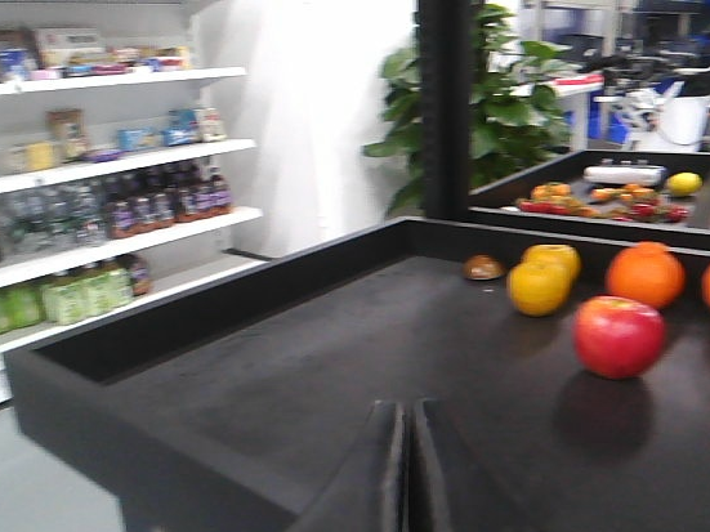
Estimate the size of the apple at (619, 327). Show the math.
Physical span ≈ 9.1 cm
Endpoints: (607, 378), (627, 299)
Apparent span = √((627 − 607)² + (378 − 299)²) = 81 px
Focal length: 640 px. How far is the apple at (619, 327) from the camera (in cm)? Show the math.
Depth = focal length × physical span ÷ apparent span = 640 × 9.1 ÷ 81 = 71.9 cm
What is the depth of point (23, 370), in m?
0.703
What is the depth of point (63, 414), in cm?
65.4
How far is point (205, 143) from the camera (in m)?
2.751
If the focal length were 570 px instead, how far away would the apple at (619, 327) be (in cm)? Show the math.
Depth = focal length × physical span ÷ apparent span = 570 × 9.1 ÷ 81 = 64.0 cm
